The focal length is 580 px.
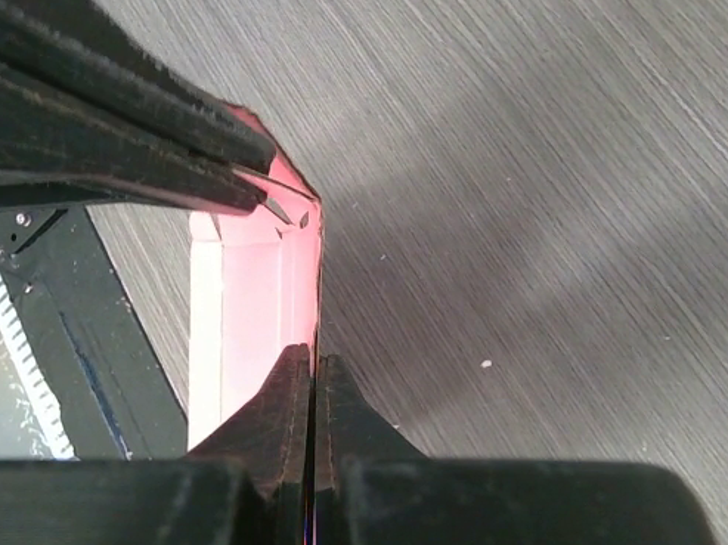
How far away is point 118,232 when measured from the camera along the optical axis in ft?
1.310

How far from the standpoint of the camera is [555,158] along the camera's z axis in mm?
294

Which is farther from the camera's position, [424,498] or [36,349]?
[36,349]

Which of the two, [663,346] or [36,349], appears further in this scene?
[36,349]

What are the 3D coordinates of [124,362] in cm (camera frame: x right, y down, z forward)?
(-16.8, 6.3, 39.4)

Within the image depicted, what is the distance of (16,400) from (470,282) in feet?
1.195

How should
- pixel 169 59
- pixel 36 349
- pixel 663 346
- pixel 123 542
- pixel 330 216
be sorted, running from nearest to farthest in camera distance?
1. pixel 123 542
2. pixel 663 346
3. pixel 330 216
4. pixel 169 59
5. pixel 36 349

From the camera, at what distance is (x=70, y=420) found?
411 mm

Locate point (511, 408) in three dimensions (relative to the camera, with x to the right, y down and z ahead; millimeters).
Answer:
(75, 70, 299)

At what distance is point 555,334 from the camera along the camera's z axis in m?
0.293

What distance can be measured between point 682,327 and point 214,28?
31.9 centimetres

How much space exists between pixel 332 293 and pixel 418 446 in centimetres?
9.8

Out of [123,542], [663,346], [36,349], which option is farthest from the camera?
[36,349]

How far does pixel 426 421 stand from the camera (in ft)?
1.035

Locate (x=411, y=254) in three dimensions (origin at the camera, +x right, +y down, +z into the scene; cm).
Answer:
(2.5, -0.9, 32.0)

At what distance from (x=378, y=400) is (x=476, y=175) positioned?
134mm

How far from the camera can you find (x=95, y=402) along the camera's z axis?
1.320 feet

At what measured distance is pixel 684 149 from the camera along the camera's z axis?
27.4 centimetres

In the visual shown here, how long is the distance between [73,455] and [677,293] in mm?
404

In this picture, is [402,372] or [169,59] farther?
[169,59]

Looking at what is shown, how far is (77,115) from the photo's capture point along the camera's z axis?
0.084 metres

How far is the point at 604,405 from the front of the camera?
0.284 meters

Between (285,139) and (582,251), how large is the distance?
0.590 ft
